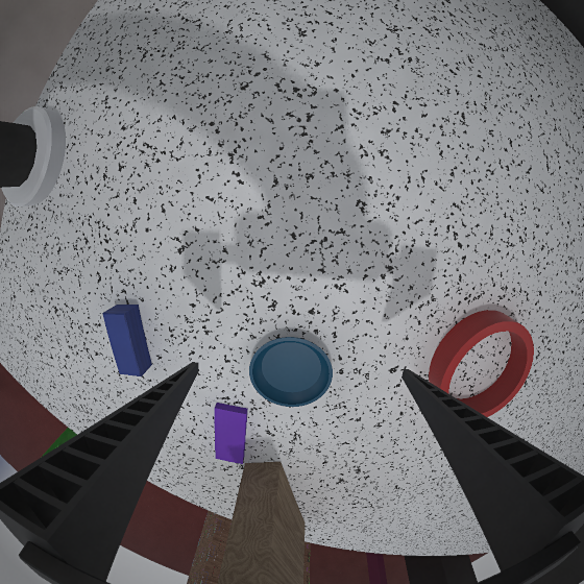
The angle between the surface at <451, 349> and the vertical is 1 deg.
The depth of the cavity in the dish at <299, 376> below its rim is 0.8cm.
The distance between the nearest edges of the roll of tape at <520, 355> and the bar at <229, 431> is 14.7cm.
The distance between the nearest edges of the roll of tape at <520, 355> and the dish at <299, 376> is 7.8cm.
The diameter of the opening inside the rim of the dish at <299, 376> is 5.4cm.
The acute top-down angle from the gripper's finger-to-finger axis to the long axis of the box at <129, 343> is 85 deg.
